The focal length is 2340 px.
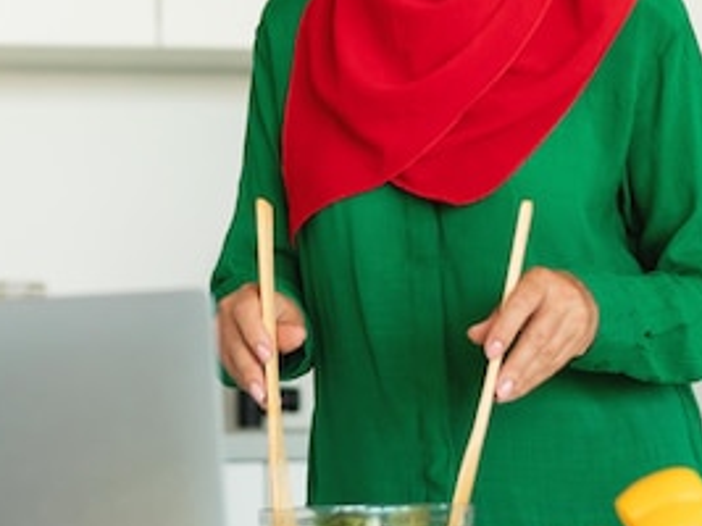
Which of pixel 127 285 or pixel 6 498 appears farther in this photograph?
pixel 127 285

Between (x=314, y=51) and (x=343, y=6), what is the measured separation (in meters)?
0.05

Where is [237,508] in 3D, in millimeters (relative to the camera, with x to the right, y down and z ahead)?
(-171, 370, 3540)

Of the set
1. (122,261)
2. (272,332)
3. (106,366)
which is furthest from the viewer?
(122,261)

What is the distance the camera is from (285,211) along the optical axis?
7.63 ft

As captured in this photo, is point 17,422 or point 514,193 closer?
point 17,422

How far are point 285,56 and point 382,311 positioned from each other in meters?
0.31

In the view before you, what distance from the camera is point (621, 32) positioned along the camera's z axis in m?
2.19

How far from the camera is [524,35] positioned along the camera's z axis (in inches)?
87.1

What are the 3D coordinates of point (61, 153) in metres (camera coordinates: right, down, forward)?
(-0.50, -0.19, 4.00)

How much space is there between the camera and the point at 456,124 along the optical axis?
220 cm

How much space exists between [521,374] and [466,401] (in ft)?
1.19

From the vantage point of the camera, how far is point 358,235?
7.29 feet

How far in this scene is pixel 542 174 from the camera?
2171 millimetres

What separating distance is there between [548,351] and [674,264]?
29 centimetres

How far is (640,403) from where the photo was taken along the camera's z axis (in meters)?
2.18

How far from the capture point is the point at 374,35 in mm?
2309

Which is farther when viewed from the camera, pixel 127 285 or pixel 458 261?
pixel 127 285

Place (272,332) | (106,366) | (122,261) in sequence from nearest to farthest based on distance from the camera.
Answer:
(106,366) < (272,332) < (122,261)

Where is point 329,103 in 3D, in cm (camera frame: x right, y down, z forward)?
(-2, -15, 227)

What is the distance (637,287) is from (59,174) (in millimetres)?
2152

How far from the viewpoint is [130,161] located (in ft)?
13.2

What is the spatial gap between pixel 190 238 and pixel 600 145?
191cm
